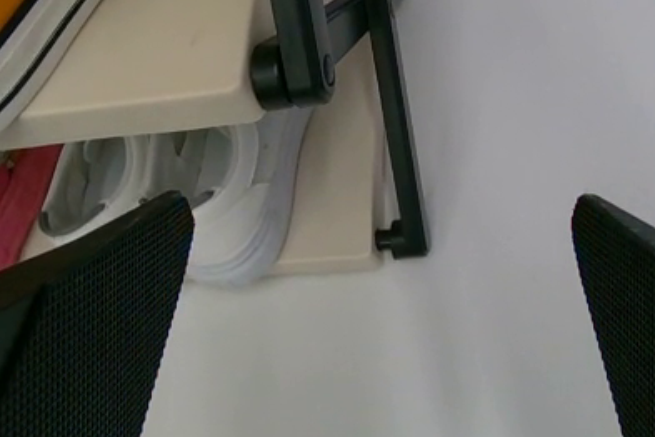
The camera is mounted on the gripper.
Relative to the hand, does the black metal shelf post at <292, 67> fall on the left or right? Confirmed: left.
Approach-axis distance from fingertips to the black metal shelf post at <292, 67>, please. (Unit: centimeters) Close to 8.7 centimeters.
